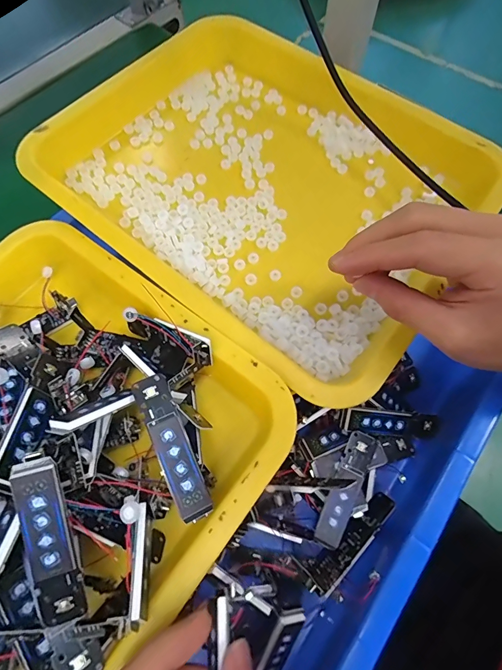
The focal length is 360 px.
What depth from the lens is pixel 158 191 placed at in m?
0.30

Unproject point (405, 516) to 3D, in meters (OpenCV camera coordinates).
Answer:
(0.107, 0.125, 0.252)

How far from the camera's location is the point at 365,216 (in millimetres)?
294

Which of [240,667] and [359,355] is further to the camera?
[359,355]

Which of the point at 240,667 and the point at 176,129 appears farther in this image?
the point at 176,129

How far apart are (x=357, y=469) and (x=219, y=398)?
0.11 meters

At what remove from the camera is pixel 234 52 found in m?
0.35

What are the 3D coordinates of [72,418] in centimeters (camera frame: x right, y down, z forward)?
(-9.0, 4.2, 18.8)

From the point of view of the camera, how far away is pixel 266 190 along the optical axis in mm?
303

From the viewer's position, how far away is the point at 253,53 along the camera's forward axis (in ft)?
1.14

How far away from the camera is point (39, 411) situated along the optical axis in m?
0.20

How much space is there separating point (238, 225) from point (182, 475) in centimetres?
19.2

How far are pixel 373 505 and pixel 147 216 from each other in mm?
279

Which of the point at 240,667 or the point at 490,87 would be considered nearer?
the point at 240,667

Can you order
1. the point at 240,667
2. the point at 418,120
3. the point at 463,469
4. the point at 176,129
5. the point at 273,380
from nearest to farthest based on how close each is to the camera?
1. the point at 240,667
2. the point at 273,380
3. the point at 463,469
4. the point at 418,120
5. the point at 176,129

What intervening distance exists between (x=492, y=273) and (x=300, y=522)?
22.0 centimetres

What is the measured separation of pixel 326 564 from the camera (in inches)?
9.96

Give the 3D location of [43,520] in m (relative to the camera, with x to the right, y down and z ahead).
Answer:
(-0.090, 0.081, 0.164)

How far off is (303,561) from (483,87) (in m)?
2.12

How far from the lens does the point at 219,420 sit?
9.50 inches

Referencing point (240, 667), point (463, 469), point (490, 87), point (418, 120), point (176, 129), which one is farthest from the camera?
point (490, 87)

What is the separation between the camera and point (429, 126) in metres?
0.29

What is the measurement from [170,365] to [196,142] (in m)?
0.21
